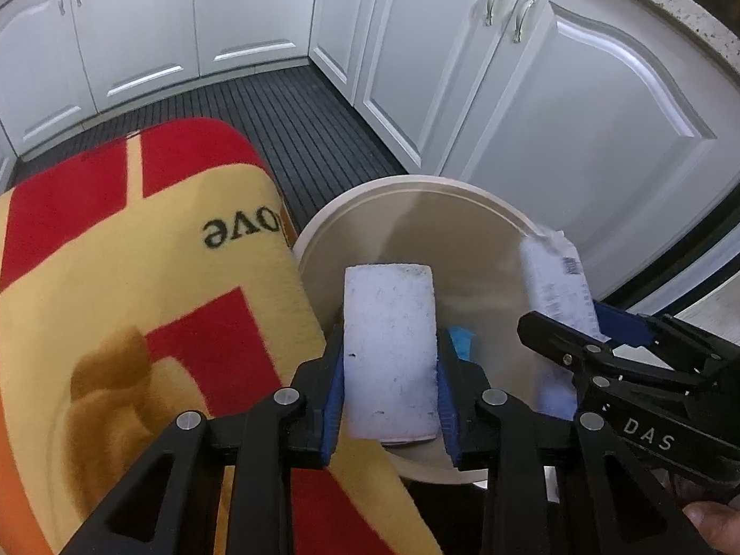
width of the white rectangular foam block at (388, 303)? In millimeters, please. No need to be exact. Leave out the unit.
27
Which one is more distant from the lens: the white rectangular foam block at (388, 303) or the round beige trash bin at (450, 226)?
round beige trash bin
